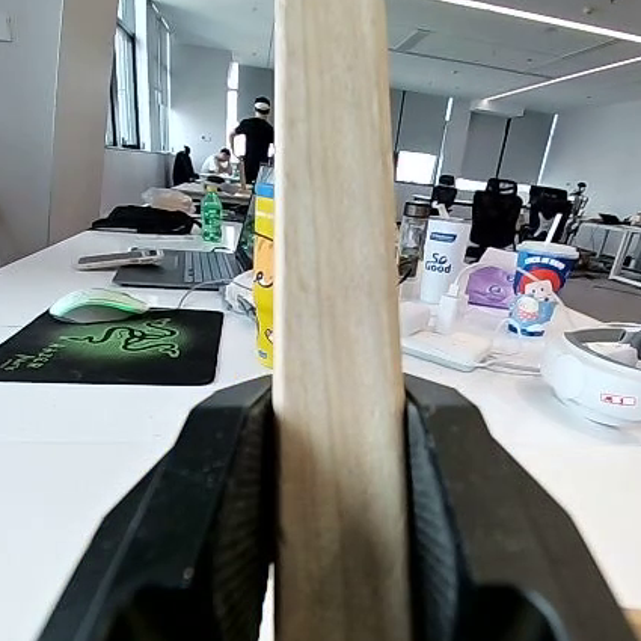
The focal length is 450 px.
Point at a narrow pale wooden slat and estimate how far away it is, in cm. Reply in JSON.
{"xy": [343, 626], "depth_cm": 7.2}
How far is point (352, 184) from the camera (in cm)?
9.2
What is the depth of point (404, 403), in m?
0.08
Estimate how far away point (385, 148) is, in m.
0.10
